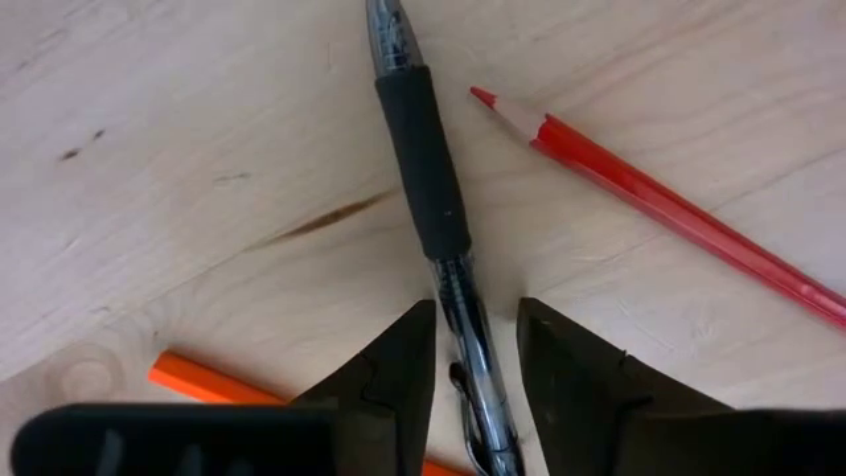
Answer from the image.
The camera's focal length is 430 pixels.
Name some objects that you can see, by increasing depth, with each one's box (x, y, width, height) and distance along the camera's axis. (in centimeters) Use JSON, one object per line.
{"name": "black pen", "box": [367, 0, 156, 476], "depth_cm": 7.9}
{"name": "red pencil", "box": [471, 87, 375, 241], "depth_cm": 9.1}
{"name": "orange pencil", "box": [148, 352, 317, 124], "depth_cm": 10.4}

